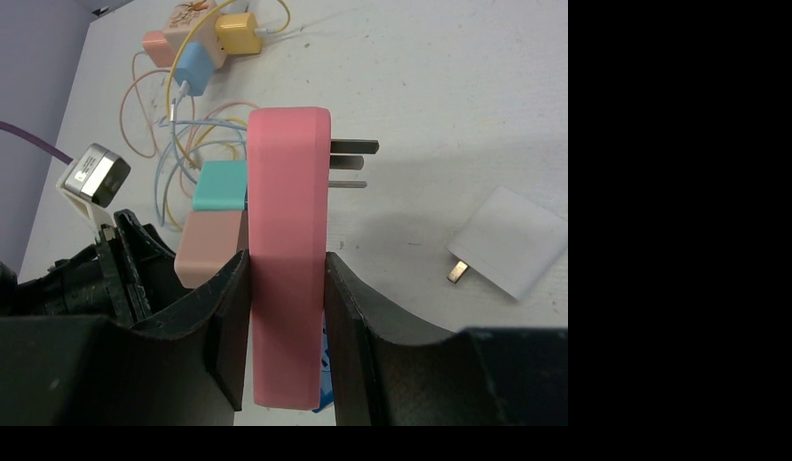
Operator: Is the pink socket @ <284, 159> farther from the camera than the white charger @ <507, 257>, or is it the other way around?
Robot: the white charger
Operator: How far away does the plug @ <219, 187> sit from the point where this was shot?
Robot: 8.1 inches
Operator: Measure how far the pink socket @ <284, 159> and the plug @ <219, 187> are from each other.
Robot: 3.6 inches
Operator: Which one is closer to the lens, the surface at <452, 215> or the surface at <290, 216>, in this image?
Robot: the surface at <290, 216>
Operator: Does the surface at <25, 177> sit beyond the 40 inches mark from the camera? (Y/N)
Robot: N
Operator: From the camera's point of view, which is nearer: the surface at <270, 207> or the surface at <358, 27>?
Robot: the surface at <270, 207>
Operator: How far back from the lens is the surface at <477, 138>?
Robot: 10.7 inches
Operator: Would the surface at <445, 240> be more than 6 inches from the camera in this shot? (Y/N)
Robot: Y
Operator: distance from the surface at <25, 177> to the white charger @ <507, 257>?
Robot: 31.7 inches
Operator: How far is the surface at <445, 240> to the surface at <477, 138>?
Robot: 3.3 inches
